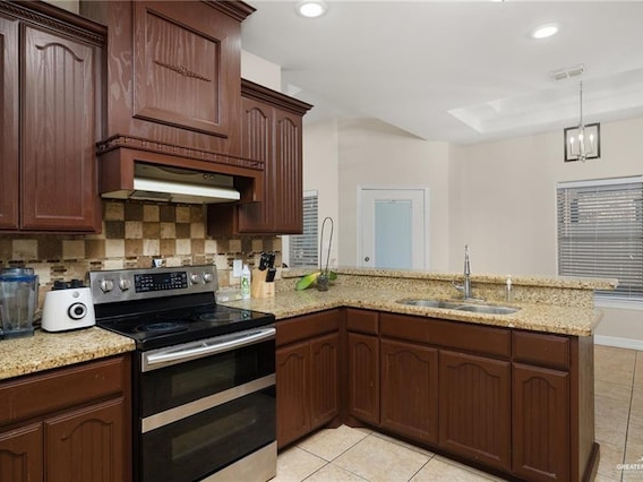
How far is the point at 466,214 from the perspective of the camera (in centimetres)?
566

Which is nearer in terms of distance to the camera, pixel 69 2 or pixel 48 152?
pixel 48 152

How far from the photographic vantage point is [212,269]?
2428 mm

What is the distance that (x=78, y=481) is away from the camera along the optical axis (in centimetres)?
140

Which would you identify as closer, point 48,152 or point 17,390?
point 17,390

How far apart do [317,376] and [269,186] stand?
128 cm

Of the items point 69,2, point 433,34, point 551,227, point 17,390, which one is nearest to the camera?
point 17,390

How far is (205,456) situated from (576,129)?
154 inches

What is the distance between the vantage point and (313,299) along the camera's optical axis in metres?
2.58

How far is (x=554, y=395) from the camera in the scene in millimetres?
1826

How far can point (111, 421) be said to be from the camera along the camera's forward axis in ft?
4.87

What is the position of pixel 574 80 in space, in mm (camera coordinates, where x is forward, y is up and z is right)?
(3455, 1428, 2255)

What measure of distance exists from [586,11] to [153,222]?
2922 millimetres

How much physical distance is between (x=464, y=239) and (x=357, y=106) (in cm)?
273

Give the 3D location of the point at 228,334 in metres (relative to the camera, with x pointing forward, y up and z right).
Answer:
(1.81, -0.44, -0.44)

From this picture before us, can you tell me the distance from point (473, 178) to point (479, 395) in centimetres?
415

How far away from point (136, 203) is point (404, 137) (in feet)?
13.5

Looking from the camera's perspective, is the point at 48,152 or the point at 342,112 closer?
the point at 48,152

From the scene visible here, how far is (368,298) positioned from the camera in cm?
262

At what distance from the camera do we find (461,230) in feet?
18.5

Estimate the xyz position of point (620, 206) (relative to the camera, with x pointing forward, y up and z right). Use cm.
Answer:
(448, 40, 346)

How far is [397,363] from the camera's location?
235 cm

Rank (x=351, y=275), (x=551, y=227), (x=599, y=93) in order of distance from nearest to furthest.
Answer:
(x=351, y=275)
(x=599, y=93)
(x=551, y=227)
